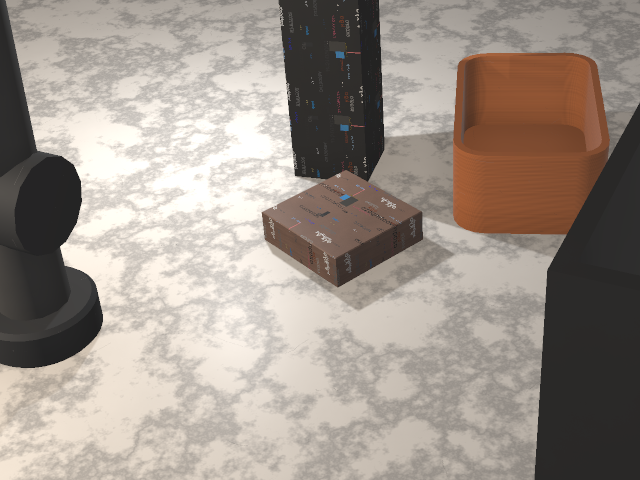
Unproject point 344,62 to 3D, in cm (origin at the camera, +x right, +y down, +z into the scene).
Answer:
(2.2, -16.2, 101.0)

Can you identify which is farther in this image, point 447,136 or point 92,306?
point 447,136

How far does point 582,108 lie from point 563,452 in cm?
54.9

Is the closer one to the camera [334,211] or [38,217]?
[38,217]

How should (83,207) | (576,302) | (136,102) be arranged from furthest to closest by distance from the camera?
(136,102), (83,207), (576,302)

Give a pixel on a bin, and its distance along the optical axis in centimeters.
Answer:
(526, 121), 114.7 centimeters

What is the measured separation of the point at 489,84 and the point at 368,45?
16.7 cm

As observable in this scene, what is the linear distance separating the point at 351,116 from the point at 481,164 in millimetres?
147

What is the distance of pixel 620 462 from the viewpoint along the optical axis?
0.63 meters

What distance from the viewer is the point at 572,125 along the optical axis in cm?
113.9

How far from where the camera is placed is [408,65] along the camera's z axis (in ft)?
4.22

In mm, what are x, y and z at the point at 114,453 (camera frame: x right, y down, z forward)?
(-149, 155, 800)

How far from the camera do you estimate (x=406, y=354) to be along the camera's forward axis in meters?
0.87

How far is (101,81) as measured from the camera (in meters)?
1.31

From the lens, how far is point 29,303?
0.87 meters

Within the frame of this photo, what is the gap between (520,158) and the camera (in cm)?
94.8

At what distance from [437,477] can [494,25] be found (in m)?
0.75

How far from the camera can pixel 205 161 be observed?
1136 mm
